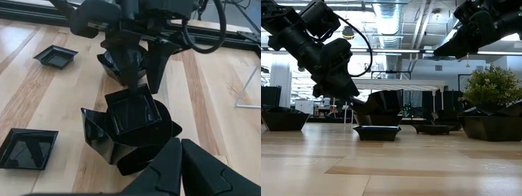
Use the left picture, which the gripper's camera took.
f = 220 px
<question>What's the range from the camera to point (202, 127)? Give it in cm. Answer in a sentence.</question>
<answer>The camera is 36.9 cm from point (202, 127).</answer>
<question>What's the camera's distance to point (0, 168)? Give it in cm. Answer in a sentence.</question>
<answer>That's 28.8 cm.</answer>
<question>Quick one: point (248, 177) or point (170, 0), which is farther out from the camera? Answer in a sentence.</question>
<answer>I'd go with point (248, 177).</answer>
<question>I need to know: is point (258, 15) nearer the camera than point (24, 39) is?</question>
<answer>No.</answer>
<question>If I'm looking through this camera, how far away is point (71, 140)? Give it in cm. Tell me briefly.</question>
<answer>33.4 cm from the camera.</answer>
